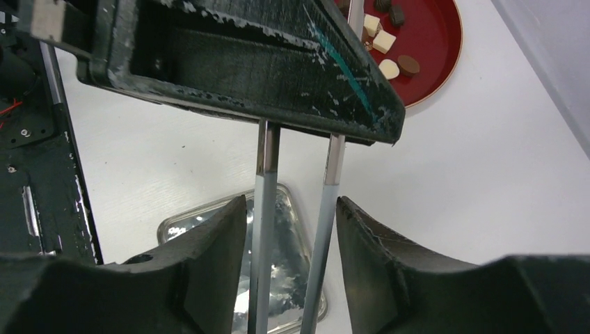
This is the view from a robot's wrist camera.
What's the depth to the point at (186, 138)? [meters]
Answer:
roughly 0.434 meters
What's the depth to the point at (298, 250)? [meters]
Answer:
roughly 0.400 meters
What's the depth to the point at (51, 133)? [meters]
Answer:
roughly 0.421 meters
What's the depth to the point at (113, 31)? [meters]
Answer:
roughly 0.073 meters
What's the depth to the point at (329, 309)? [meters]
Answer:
roughly 0.387 meters
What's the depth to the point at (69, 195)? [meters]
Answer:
roughly 0.409 meters
